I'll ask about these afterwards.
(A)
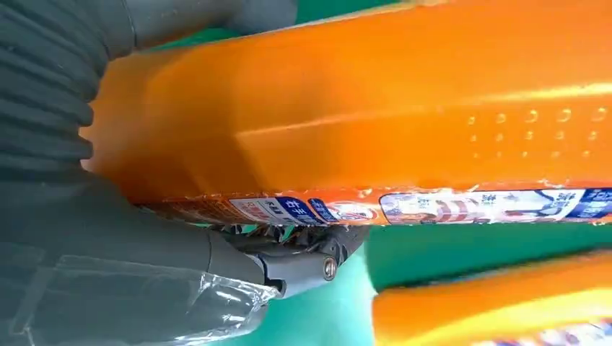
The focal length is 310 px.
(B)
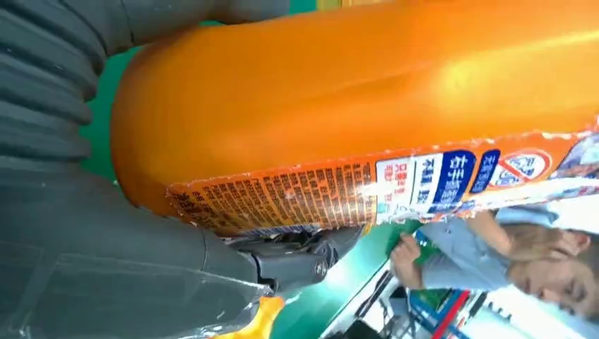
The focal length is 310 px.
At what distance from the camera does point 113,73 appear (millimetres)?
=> 218 mm.
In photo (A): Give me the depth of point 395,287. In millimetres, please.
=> 304 mm.
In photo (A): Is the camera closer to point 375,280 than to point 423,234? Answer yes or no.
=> No.
